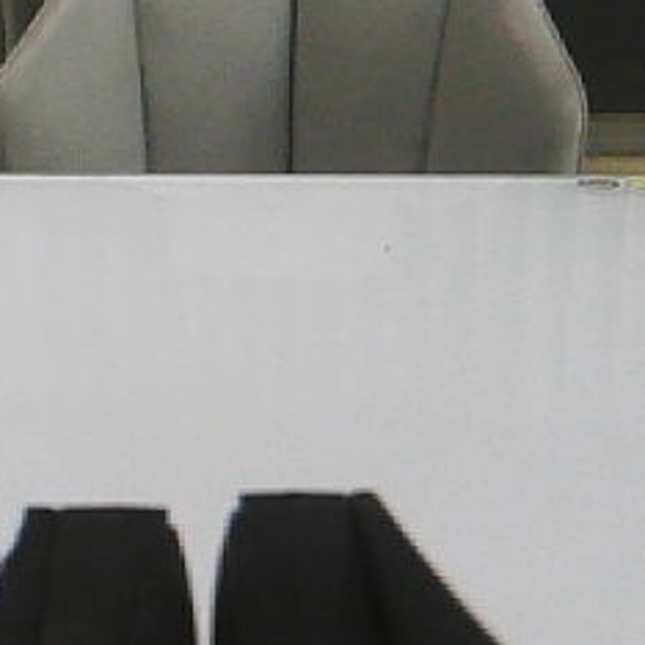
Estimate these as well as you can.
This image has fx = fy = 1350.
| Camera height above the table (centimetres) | 27.5 |
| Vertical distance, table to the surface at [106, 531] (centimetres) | 21.2 |
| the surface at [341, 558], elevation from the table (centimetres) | 21.0 |
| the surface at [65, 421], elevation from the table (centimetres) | 0.0 |
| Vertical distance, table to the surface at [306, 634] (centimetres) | 21.0 |
